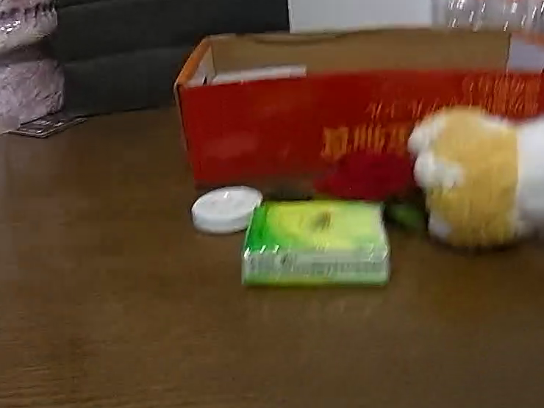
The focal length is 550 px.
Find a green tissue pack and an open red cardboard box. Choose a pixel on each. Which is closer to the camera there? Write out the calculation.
Green tissue pack: pixel (316, 242), depth ≈ 24.9 cm
Open red cardboard box: pixel (312, 117), depth ≈ 33.1 cm
Comparison: 24.9 < 33.1
Closer: green tissue pack
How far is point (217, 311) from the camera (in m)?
0.241
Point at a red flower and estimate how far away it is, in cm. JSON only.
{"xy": [364, 176], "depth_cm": 31.8}
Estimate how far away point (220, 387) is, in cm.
20.1
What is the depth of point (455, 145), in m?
0.250
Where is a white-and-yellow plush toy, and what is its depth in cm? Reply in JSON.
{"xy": [518, 173], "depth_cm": 23.4}
